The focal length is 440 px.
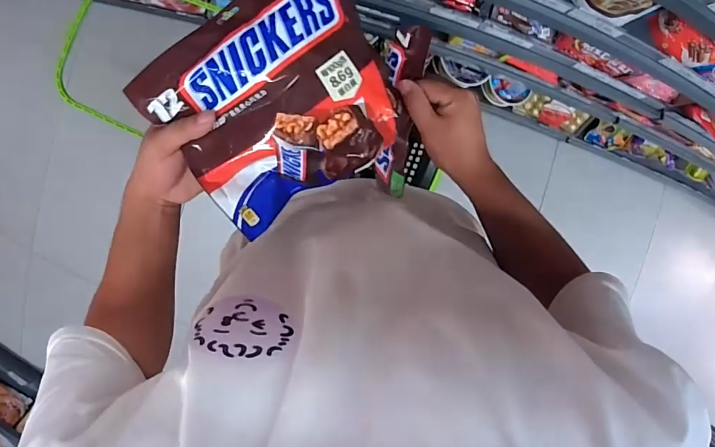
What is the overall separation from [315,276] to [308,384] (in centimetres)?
11.4

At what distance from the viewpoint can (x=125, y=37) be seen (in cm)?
125.8

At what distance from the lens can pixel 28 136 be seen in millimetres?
1232

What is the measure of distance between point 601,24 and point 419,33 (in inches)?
13.88

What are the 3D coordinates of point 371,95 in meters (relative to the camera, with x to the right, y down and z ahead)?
(0.015, -0.114, 0.386)

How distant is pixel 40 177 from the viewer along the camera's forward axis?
1.263 m

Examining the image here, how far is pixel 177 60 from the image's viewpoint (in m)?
0.333

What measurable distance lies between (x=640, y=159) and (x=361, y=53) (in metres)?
1.296

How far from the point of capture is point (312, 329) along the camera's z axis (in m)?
0.292

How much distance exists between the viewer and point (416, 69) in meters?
0.443

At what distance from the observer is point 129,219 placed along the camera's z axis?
1.249 feet

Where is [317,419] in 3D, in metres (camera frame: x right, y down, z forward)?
(-0.017, 0.109, 0.227)

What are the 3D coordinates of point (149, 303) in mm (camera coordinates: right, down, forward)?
(-198, 85, 393)

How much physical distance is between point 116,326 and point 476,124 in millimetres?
410

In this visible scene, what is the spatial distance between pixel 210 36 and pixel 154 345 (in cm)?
30.1

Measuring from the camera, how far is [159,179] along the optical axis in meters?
0.374

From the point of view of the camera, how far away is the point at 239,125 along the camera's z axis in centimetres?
36.6
